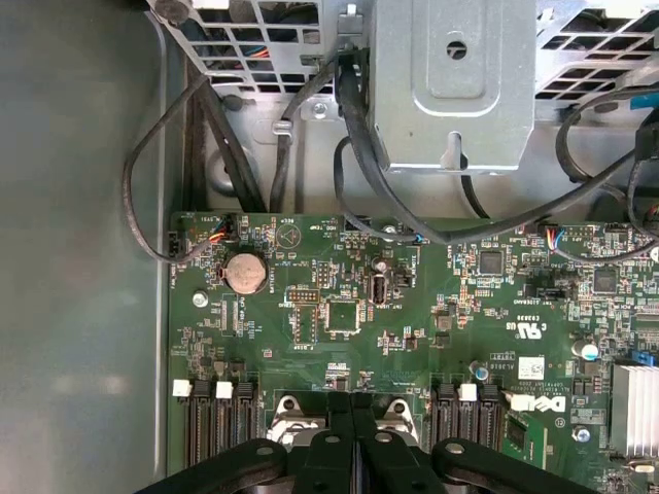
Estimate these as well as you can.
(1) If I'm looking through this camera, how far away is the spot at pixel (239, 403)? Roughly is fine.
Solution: Approx. 203mm
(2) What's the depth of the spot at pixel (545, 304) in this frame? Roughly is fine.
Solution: Approx. 205mm
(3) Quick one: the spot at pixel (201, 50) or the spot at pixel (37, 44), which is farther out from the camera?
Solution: The spot at pixel (201, 50)
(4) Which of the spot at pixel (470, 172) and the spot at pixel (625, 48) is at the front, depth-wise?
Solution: The spot at pixel (470, 172)
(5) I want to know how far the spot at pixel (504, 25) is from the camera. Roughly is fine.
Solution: Approx. 122mm
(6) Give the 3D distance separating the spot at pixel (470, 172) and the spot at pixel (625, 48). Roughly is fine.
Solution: Approx. 90mm
